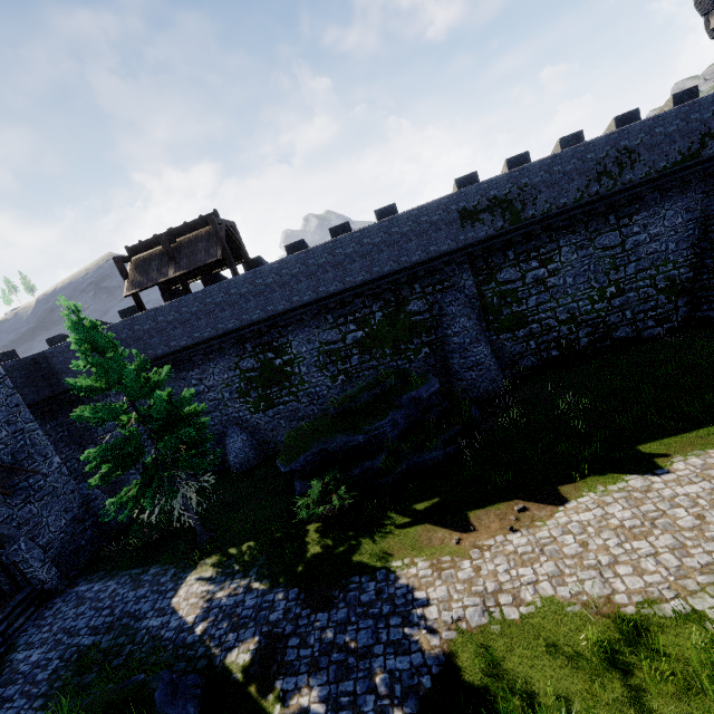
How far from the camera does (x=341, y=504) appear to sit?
42.5 feet

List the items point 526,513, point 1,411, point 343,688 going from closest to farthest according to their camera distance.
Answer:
point 343,688 < point 526,513 < point 1,411

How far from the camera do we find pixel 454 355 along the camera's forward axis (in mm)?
18875

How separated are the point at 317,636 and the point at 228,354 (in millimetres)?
14961

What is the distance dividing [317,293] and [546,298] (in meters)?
12.1

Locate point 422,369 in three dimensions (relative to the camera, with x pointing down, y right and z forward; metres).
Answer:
(0.73, 3.70, 20.23)

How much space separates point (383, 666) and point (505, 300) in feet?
54.1

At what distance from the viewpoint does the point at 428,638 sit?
8.33 m

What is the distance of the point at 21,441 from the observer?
16594 millimetres

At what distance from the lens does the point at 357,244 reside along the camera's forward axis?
18.1m

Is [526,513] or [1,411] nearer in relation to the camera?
[526,513]

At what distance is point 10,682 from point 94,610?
8.21 feet

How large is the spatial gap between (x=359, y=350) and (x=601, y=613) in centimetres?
1469

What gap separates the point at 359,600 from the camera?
988cm

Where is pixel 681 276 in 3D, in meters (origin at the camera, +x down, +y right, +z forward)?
(-4.12, 16.50, 18.17)

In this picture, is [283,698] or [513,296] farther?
[513,296]

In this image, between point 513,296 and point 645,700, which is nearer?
point 645,700

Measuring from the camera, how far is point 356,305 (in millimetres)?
19438

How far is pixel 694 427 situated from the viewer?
11758 mm

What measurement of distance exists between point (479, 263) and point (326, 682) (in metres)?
17.4

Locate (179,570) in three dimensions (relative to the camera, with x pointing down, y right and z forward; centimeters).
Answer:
(835, -695, 1395)

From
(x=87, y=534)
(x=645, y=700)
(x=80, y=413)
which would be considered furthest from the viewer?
(x=87, y=534)

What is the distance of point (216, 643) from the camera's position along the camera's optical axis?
33.4 ft
